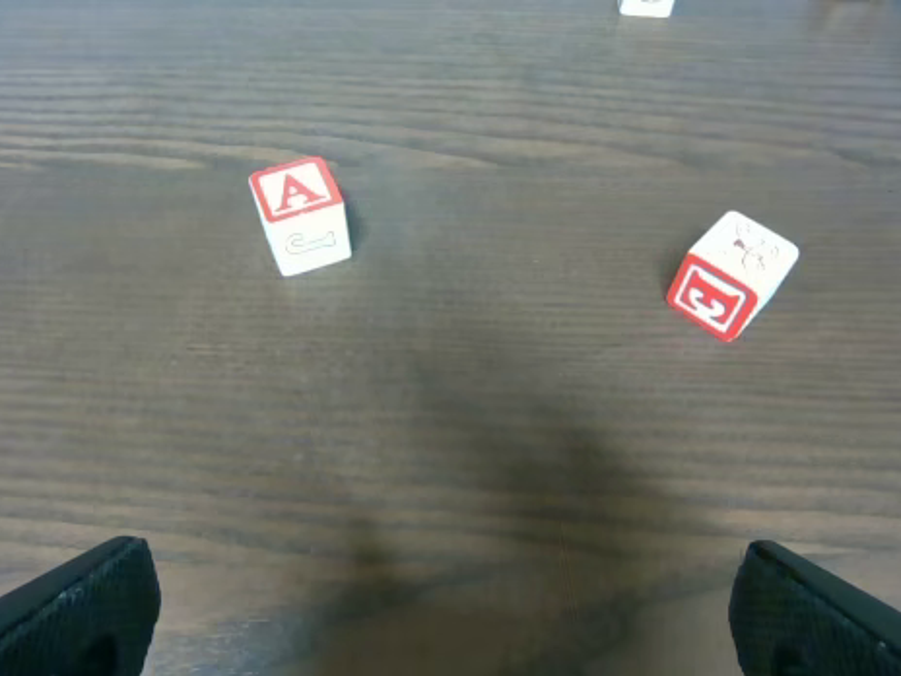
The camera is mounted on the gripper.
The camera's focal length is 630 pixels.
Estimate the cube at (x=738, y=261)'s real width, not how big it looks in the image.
3.1 cm

